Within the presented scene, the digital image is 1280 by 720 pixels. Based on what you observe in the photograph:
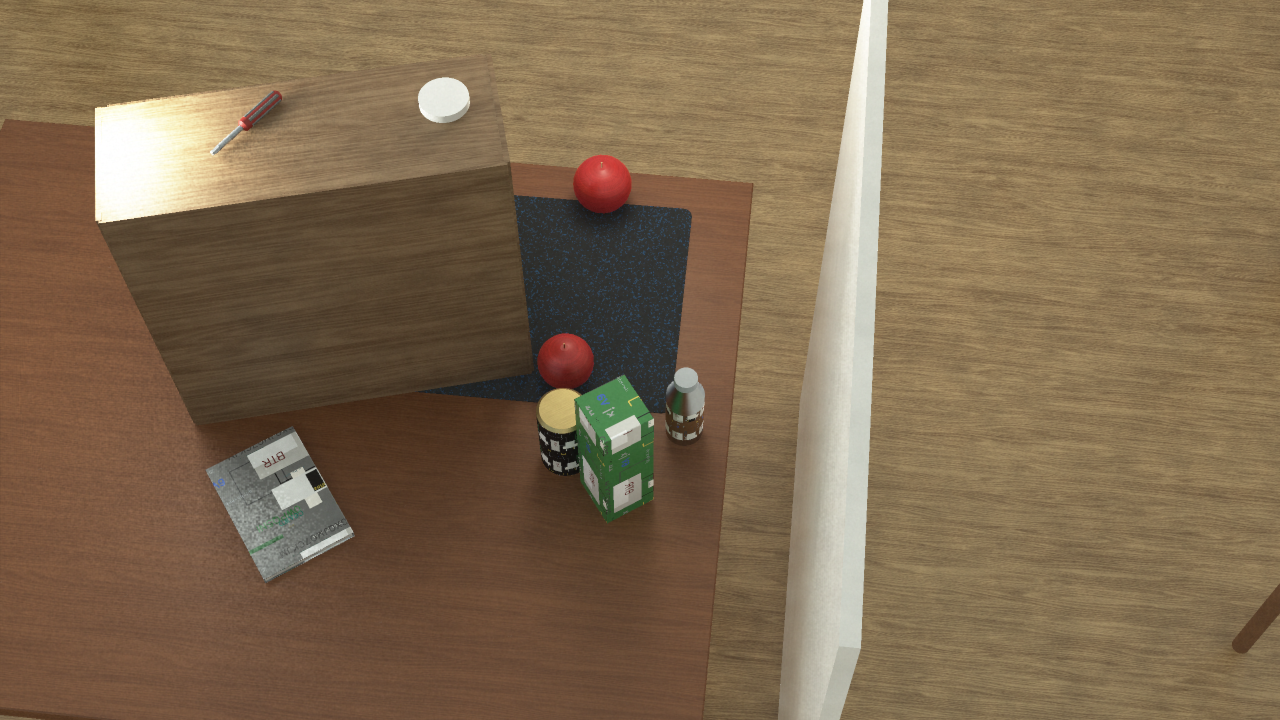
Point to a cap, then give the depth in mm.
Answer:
(443,100), 1838 mm

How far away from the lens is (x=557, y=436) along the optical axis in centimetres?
201.2

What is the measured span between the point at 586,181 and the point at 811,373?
0.510 metres

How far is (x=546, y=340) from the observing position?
7.266ft

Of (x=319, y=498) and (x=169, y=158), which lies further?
(x=319, y=498)

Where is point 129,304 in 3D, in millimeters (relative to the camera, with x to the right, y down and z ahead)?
(-712, -77, 2251)

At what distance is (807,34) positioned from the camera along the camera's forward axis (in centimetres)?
336.1

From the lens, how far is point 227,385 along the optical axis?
81.82 inches

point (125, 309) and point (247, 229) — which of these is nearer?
point (247, 229)

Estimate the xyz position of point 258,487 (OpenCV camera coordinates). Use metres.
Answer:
(-0.493, 0.165, 2.086)

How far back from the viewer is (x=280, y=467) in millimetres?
2101

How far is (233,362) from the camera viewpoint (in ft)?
6.682

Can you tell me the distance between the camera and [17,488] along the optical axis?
2100 mm

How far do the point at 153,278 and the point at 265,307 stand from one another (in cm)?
14.3

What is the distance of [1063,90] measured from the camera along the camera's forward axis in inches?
129.03

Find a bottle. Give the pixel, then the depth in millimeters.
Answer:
(684, 408), 2048 millimeters

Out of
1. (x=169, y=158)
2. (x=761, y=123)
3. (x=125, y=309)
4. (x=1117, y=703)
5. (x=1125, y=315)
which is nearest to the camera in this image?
(x=169, y=158)

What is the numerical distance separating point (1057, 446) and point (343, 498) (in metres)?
1.351

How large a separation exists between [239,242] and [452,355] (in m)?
0.371
